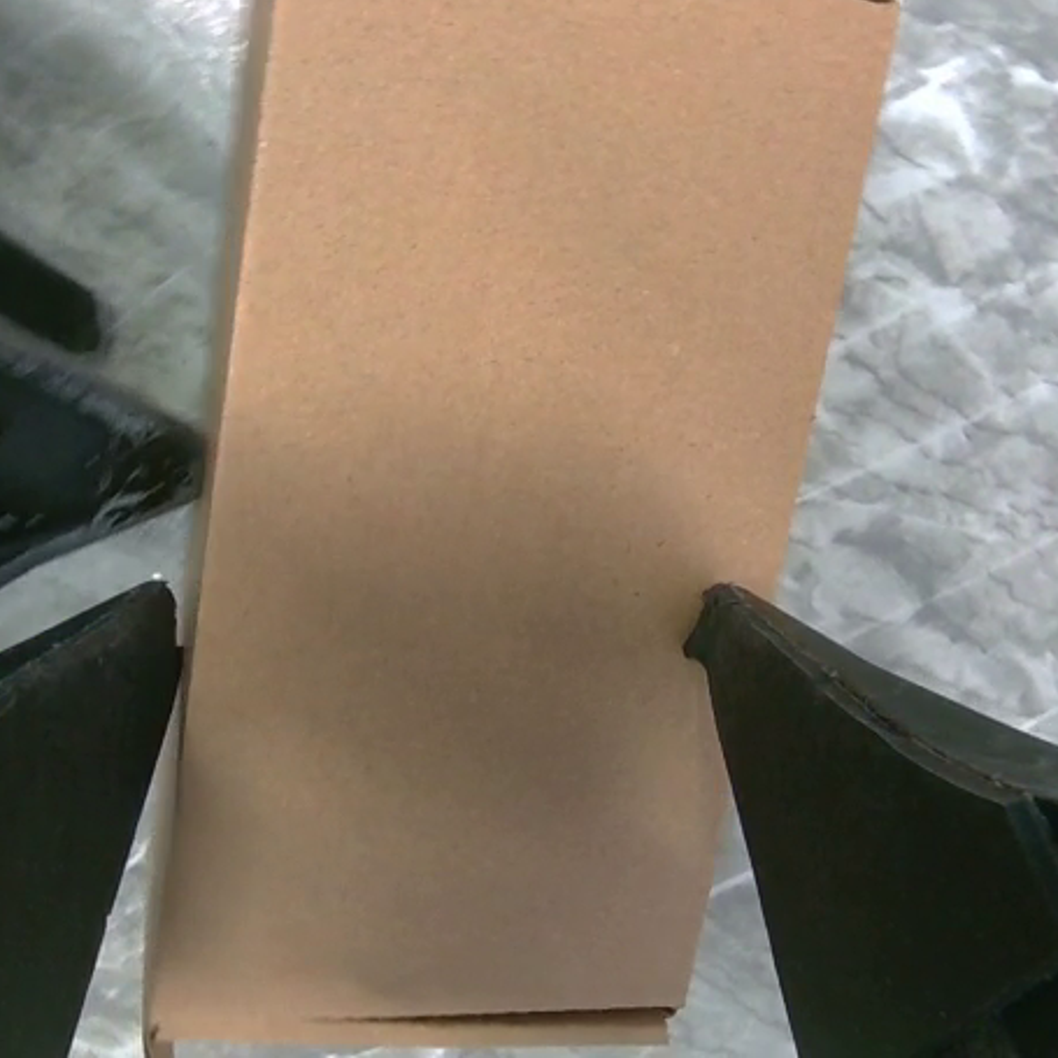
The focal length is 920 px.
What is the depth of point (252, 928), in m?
0.142
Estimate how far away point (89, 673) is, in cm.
11.3
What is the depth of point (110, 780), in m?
0.119
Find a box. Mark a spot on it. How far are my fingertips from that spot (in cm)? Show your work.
Where the fingertips would meet: at (438, 608), depth ≈ 14.9 cm
Box: at (554, 180), depth ≈ 13.0 cm
Ahead = object depth - fingertip depth = 13.0 - 14.9 = -1.9 cm
Right of the fingertips ≈ 1.7 cm
Down from the fingertips ≈ -6.3 cm
Total distance = √(ahead² + right² + down²) = √((-1.9)² + 1.7² + (-6.3)²) = 6.8 cm
